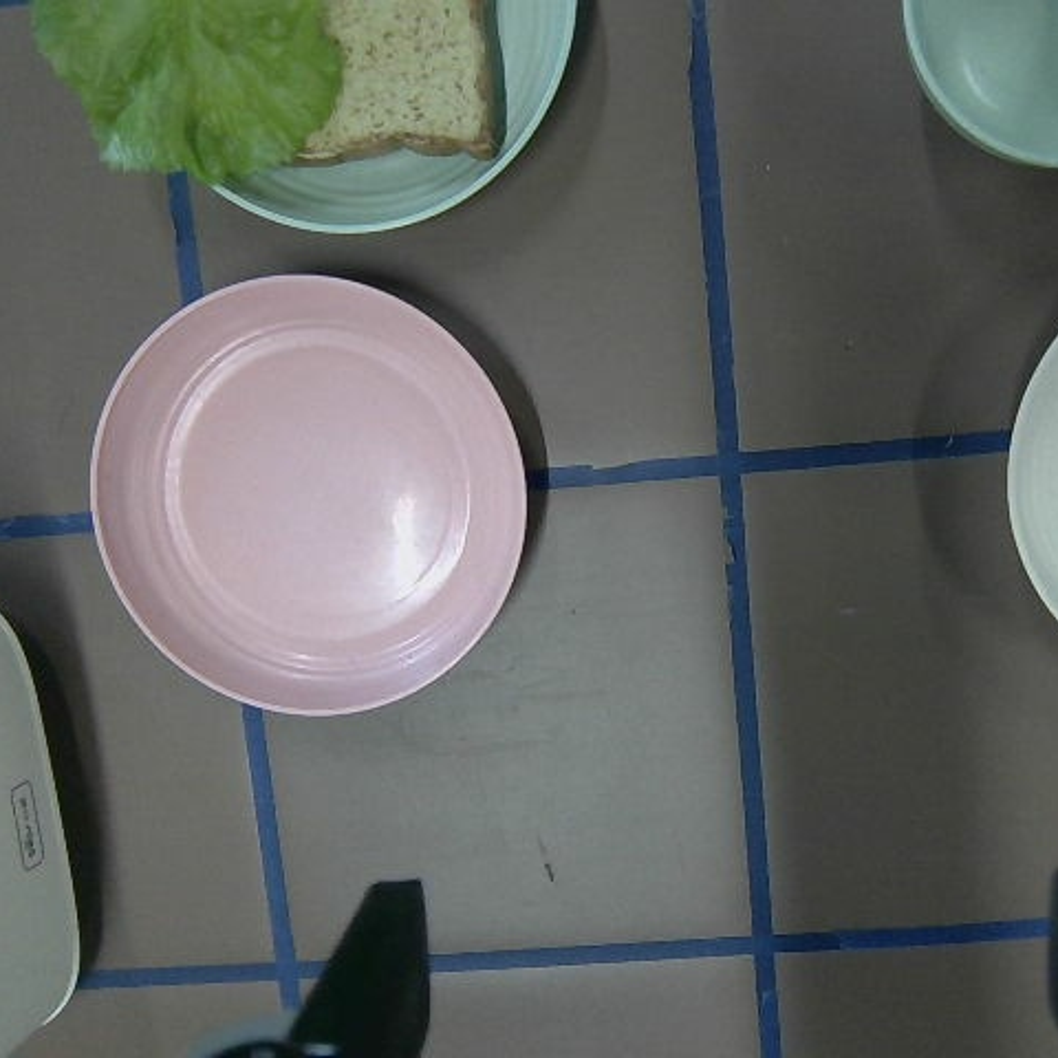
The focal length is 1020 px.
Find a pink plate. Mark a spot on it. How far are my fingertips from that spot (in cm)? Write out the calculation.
Where the fingertips would meet: at (730, 899), depth ≈ 16.0 cm
Pink plate: at (309, 463), depth ≈ 48.2 cm
Ahead = object depth − fingertip depth = 48.2 − 16.0 = 32.2 cm
Right of the fingertips ≈ -17.4 cm
Down from the fingertips ≈ -9.0 cm
Total distance = √(ahead² + right² + down²) = √(32.2² + (-17.4)² + (-9.0)²) = 37.7 cm
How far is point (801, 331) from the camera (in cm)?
46.8
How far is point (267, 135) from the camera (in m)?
0.438
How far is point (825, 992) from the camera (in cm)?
51.0
